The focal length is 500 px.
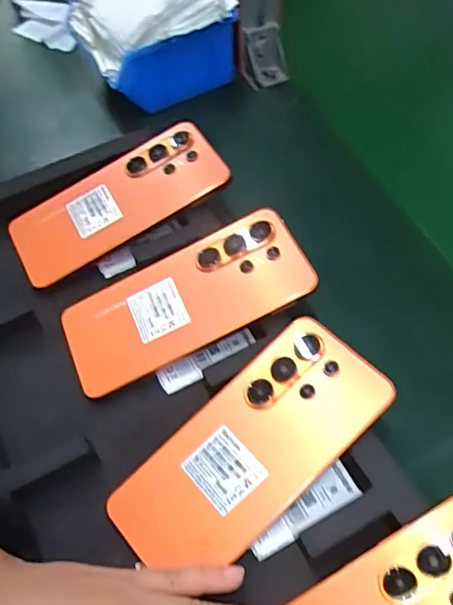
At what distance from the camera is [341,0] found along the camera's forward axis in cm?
112.5

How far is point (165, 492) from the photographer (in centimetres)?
28.0

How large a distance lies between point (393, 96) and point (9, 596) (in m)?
1.429

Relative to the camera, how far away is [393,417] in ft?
1.055

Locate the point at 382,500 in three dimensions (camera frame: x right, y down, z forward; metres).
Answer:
(0.086, 0.109, 0.261)

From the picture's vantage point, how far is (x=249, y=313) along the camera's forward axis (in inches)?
12.91

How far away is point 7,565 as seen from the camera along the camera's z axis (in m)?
0.231

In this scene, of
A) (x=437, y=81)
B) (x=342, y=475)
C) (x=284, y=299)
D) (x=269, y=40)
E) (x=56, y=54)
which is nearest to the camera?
(x=342, y=475)

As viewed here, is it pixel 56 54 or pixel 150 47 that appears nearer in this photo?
pixel 150 47

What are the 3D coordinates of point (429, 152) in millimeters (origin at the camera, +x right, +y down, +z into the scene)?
(591, -427, 1510)

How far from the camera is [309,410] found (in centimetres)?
28.5

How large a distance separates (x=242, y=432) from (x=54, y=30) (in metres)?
0.559

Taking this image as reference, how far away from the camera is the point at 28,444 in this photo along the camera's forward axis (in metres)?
0.302

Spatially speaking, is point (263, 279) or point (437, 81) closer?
point (263, 279)

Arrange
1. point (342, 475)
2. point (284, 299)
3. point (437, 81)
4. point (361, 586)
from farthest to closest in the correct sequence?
point (437, 81), point (284, 299), point (342, 475), point (361, 586)

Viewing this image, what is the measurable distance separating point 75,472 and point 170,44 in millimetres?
376

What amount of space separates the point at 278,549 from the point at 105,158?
33.8 centimetres

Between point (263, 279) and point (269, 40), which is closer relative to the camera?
point (263, 279)

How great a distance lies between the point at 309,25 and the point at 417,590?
119.4 centimetres

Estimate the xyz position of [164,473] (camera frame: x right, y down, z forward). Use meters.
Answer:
(-0.036, 0.101, 0.284)

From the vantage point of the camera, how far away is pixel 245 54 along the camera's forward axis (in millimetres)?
542

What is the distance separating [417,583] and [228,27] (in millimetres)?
478

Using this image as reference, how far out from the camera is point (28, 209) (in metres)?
0.422
